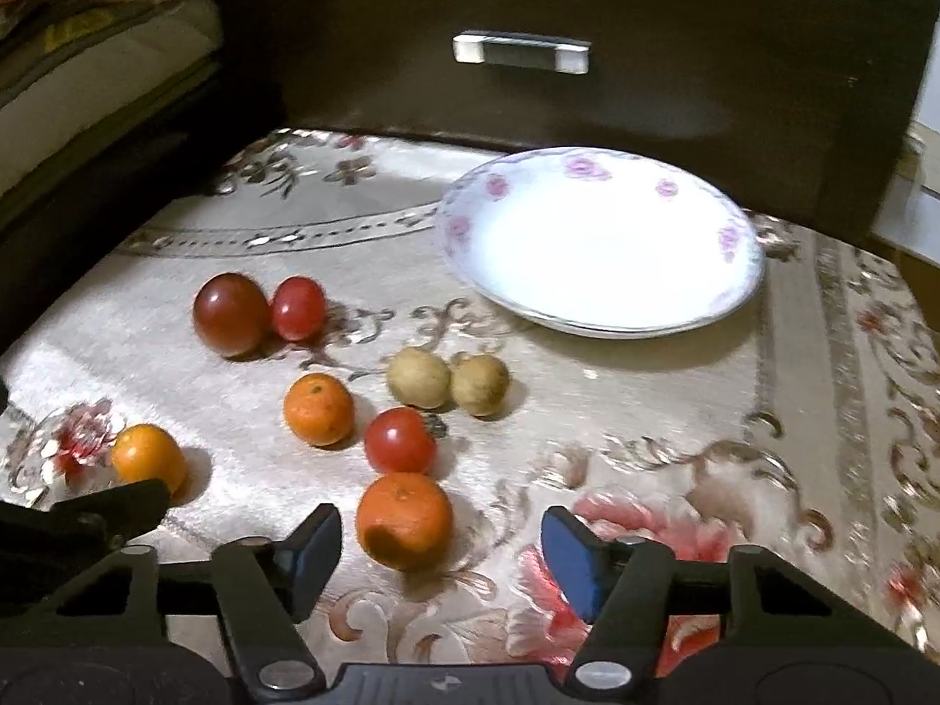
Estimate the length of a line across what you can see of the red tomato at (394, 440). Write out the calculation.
Physical size ≈ 2.9 cm
Edge pixels: (363, 440), (435, 441)
Apparent size = √((435 − 363)² + (441 − 440)²) = 72 px
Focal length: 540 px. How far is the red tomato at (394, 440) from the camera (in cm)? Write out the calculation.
Depth = focal length × physical size ÷ apparent size = 540 × 2.9 ÷ 72 = 21.8 cm
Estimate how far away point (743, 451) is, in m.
0.210
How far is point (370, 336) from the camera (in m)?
0.270
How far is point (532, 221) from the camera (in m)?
0.316
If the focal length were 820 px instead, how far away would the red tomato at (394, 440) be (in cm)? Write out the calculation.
Depth = focal length × physical size ÷ apparent size = 820 × 2.9 ÷ 72 = 33.0 cm
